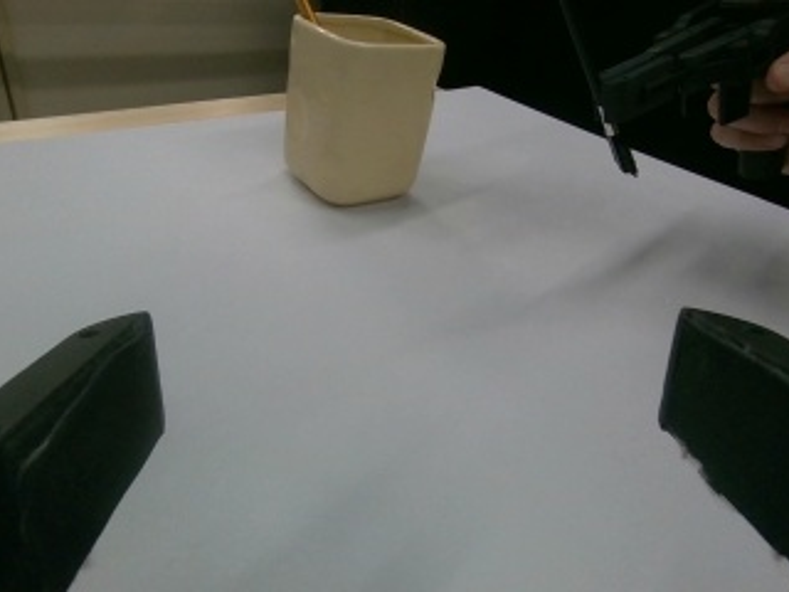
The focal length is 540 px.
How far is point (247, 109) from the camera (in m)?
0.561
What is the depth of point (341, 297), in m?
0.295
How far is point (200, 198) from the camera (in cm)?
36.0
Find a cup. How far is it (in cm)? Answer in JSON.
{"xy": [366, 62], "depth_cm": 31.5}
